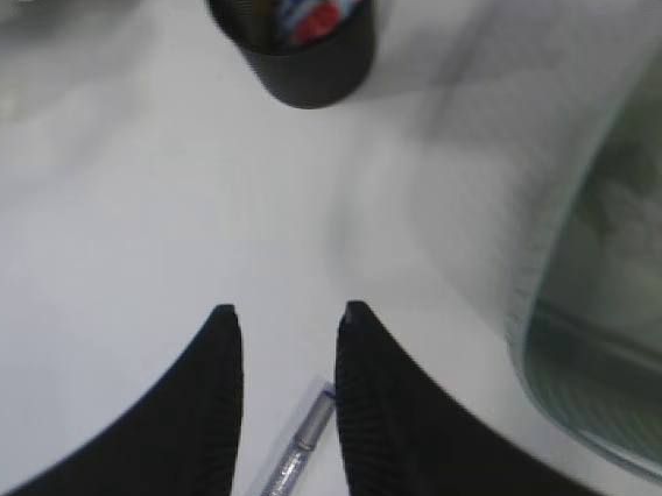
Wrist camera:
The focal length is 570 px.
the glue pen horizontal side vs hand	right
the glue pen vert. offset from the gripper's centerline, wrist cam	down by 7.8 inches
